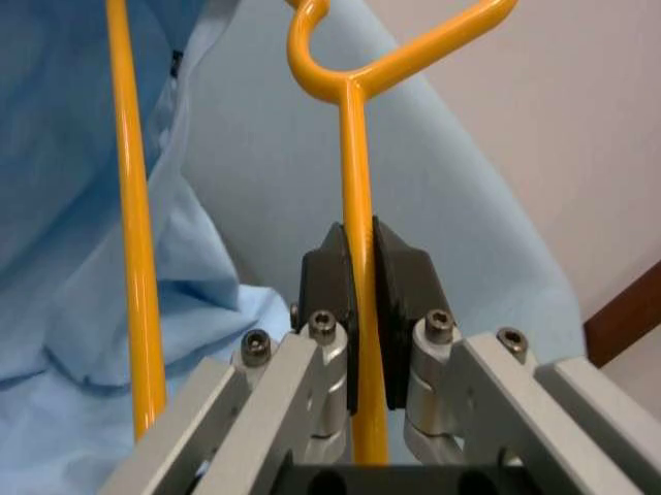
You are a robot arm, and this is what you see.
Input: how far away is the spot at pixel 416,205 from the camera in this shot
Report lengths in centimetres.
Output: Somewhere near 51.5 cm.
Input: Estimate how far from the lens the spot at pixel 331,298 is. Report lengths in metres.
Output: That's 0.099 m.
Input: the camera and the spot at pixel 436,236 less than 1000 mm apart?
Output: yes
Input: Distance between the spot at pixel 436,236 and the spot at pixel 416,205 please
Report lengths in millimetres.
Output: Somewhere around 46 mm.
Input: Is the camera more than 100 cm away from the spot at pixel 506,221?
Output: no
